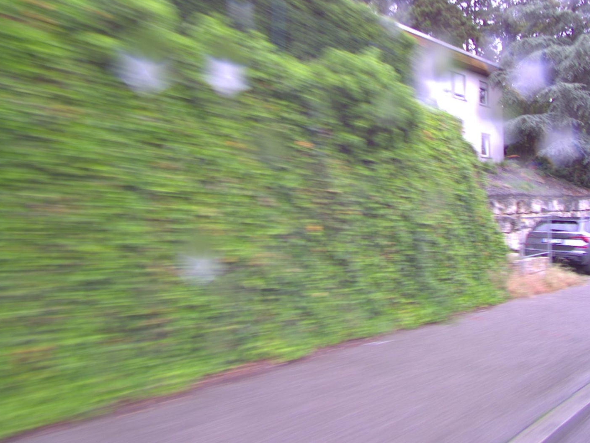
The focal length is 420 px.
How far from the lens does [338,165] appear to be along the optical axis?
5362mm

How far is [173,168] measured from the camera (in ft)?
13.7

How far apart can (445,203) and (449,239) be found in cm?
62

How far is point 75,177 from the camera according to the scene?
355 centimetres

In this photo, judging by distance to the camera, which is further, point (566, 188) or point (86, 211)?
point (566, 188)

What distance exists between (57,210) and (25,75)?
1.14 meters

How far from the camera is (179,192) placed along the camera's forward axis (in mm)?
4179

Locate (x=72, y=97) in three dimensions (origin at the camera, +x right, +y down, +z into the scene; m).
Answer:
(-1.92, -1.03, 3.69)

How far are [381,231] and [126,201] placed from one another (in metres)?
3.42

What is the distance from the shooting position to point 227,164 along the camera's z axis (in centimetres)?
455

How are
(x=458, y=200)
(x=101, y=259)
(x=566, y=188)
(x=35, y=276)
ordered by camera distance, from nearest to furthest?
(x=35, y=276)
(x=101, y=259)
(x=458, y=200)
(x=566, y=188)

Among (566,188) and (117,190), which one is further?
(566,188)

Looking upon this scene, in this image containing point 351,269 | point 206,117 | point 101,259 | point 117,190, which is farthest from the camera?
point 351,269

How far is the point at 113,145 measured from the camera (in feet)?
12.5

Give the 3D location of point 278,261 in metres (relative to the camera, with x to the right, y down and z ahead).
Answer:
(-0.18, 0.42, 4.56)

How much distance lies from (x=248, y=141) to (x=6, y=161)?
234 cm

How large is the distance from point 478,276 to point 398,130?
2.96 meters

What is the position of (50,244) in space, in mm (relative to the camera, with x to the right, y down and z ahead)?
(-1887, 170, 3329)

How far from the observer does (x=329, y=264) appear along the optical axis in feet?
16.6

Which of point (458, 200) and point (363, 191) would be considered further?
point (458, 200)

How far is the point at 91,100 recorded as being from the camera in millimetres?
3803

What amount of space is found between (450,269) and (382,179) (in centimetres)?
186

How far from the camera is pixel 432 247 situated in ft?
21.2
